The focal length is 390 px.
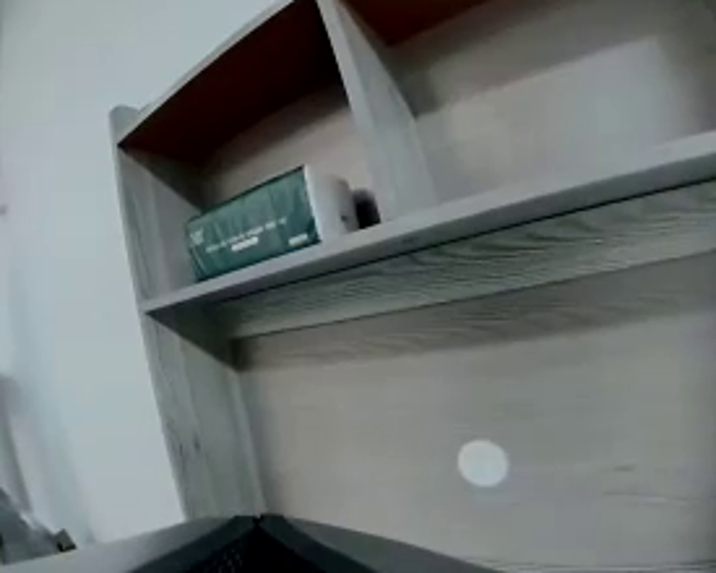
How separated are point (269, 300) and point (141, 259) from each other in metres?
0.163

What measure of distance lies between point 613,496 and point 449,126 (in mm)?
373

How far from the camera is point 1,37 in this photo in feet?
3.414

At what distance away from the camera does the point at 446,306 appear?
1.256ft

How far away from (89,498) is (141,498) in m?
0.328

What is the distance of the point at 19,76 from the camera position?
92.0 cm

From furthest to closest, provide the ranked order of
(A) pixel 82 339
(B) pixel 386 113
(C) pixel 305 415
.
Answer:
(A) pixel 82 339, (C) pixel 305 415, (B) pixel 386 113

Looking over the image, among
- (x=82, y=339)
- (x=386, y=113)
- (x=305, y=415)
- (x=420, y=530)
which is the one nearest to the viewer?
(x=386, y=113)

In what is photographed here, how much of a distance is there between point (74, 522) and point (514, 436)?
4.396ft

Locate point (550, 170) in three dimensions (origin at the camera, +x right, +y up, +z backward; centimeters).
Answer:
(17.0, 10.2, -34.1)

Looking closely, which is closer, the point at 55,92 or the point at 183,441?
the point at 183,441

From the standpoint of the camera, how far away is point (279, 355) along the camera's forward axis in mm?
474

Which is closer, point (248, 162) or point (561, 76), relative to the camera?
point (561, 76)

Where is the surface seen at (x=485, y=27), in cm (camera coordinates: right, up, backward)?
(13.1, 24.8, -35.5)

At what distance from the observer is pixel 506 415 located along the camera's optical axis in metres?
0.360

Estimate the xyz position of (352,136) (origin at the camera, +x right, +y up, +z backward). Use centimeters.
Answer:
(-0.2, 16.4, -42.8)

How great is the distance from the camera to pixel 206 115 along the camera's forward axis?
428 millimetres

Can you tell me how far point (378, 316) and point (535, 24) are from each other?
1.052 ft

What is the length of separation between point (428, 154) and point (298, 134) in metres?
0.164

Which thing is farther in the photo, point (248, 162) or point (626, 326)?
point (248, 162)

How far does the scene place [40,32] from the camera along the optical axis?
0.836 meters

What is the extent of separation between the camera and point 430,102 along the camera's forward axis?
38.5 centimetres

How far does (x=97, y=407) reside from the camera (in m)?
0.751
